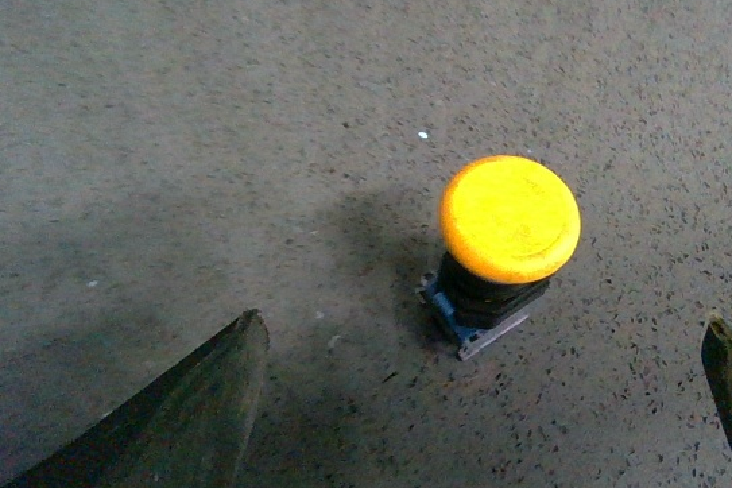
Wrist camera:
The remaining forward travel before the fingers are even with the yellow button is 3.8 centimeters.
The gripper is lined up with the yellow button once it moves 1.1 centimeters right and 0.3 centimeters up.
